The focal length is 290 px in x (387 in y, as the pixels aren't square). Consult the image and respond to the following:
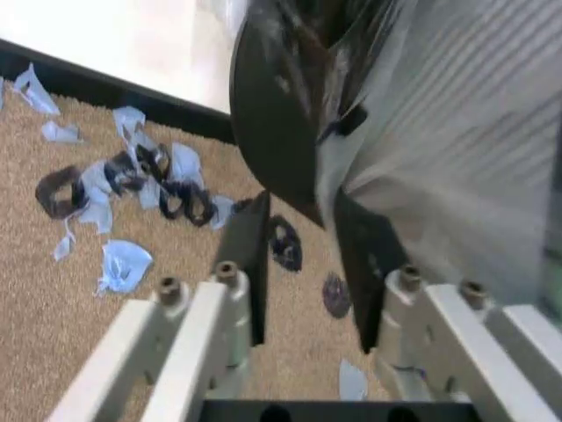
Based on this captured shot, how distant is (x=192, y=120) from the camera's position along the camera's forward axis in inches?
19.05

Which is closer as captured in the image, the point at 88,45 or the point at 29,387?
the point at 29,387

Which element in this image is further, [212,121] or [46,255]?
[212,121]

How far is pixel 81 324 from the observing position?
0.338 m

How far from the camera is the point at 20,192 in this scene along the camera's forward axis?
1.177ft

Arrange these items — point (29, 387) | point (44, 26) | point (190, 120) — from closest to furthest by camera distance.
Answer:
point (29, 387) → point (44, 26) → point (190, 120)

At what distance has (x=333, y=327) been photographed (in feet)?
1.613

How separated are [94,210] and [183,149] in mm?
148

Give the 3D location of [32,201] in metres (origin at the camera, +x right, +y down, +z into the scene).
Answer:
(-0.318, -0.011, 0.361)

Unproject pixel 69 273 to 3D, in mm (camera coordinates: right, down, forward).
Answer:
(-261, 56, 351)

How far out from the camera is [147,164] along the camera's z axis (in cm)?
43.9

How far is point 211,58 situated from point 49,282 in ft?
0.993

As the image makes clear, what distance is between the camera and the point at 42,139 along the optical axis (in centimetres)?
39.2

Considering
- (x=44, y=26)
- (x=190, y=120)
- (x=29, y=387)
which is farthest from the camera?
(x=190, y=120)

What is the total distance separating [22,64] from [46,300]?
250mm

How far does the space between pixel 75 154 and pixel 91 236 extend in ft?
0.326

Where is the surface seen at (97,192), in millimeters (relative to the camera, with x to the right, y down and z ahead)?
(-258, -23, 399)

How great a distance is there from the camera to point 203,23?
0.380m

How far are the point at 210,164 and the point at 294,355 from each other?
27.7 cm

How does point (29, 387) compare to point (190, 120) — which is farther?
point (190, 120)

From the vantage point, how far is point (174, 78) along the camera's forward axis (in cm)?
43.7

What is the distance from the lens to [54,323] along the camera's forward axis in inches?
12.85
